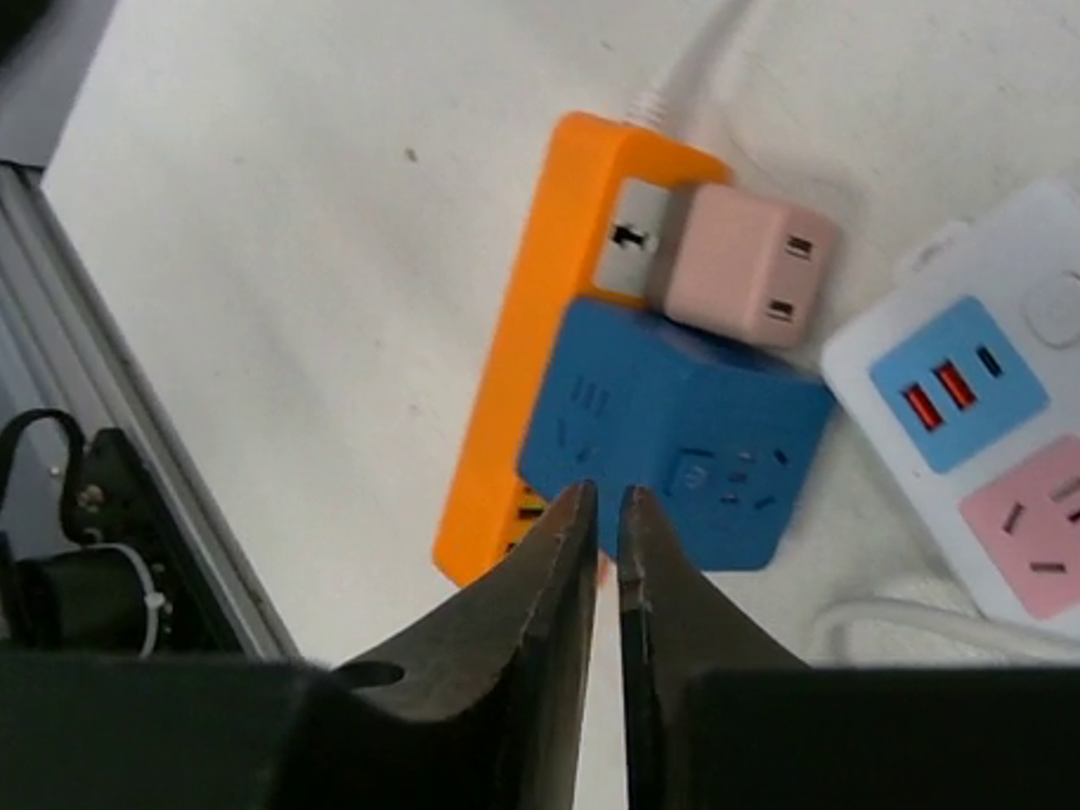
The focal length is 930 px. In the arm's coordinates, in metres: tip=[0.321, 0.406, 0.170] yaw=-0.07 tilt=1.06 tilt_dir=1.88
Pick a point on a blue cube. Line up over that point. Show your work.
Blue cube: pixel (681, 445)
Where the gripper would land: (898, 487)
Offset right in the image ≈ -0.035 m
Offset up in the image ≈ 0.012 m
Image right, in the arm's axes = (cos(yaw), sin(yaw)) = (cos(-0.07), sin(-0.07)) = (0.998, -0.070)
Image up, in the arm's axes = (-sin(yaw), cos(yaw)) = (0.070, 0.998)
Move = offset right × image right + offset up × image up = -0.035 × (0.998, -0.070) + 0.012 × (0.070, 0.998) = (-0.034, 0.014) m
Target = tip + move = (0.321, 0.406) + (-0.034, 0.014) = (0.287, 0.420) m
Distance to move = √((-0.034)² + 0.014²) = 0.037 m
Lined up before the move (within 0.02 m)? 0.037 ≥ 0.02, so no
